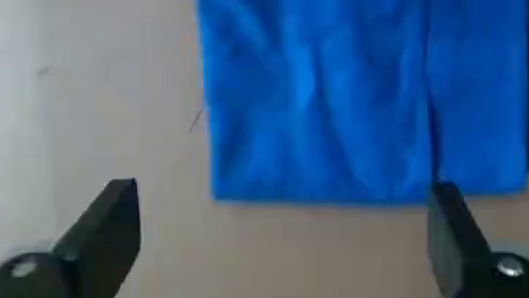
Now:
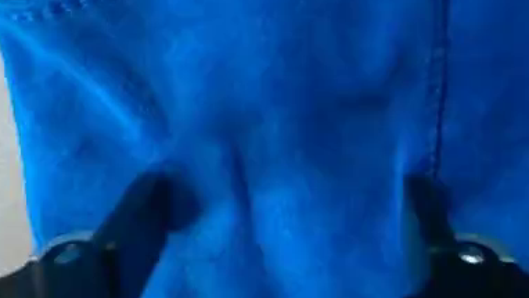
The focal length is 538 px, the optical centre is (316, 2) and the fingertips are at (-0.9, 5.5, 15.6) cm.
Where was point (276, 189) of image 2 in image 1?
[337, 72]
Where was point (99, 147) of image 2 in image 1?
[244, 48]
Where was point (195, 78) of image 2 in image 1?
[297, 11]
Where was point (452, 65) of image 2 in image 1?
[432, 2]
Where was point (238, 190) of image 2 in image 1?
[317, 72]
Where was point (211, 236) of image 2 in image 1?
[301, 97]
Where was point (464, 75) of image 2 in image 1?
[438, 11]
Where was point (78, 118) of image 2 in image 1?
[234, 32]
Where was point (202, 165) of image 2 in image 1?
[297, 58]
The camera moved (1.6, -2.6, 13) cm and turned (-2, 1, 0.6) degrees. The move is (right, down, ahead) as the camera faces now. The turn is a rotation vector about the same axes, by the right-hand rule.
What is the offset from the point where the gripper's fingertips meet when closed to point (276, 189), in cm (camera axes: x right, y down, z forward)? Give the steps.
Same point in image 1: (337, 72)
Lens distortion: small
Without the rotation = (337, 72) rotated by (2, -1, -0.6) degrees = (328, 53)
Disparity in y = 53 - 189 = -136 px
Pixels from centre = 53 - 2 = 51 px
Depth = (focal length × move down - pixels from centre × move ahead) / disparity = (538 × (-2.6) - 51 × 13) / (-136) = (-1398.8 - 663) / (-136) = -2061.8 / (-136) = 15.2 cm
Right of the camera = (x - centre x) × depth / focal length = (276 - 316) × 15.2 / 538 = -1.1 cm
Down from the camera = (y - centre y) × depth / focal length = (189 - 2) × 15.2 / 538 = 5.3 cm
From the fingertips = (right, down, depth) - fingertips = (-1.1, 5.3, 15.2) - (-0.9, 5.5, 15.6) = (-0.2, -0.2, -0.4) cm
Between the fingers? yes
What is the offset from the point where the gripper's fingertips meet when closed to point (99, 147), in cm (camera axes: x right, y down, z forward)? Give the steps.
Same point in image 1: (244, 48)
Lens distortion: small
Without the rotation = (244, 48) rotated by (2, -1, -0.6) degrees = (235, 30)
Disparity in x = 235 - 99 = 136 px
Pixels from centre = 235 - 316 = -81 px
Depth = (focal length × move right - pixels from centre × move ahead) / disparity = (538 × 1.6 - (-81) × 13) / 136 = (860.8 - (-1053)) / 136 = 1913.8 / 136 = 14.1 cm
Right of the camera = (x - centre x) × depth / focal length = (99 - 316) × 14.1 / 538 = -5.7 cm
Down from the camera = (y - centre y) × depth / focal length = (147 - 2) × 14.1 / 538 = 3.8 cm
From the fingertips = (right, down, depth) - fingertips = (-5.7, 3.8, 14.1) - (-0.9, 5.5, 15.6) = (-4.8, -1.7, -1.5) cm
Between the fingers? no
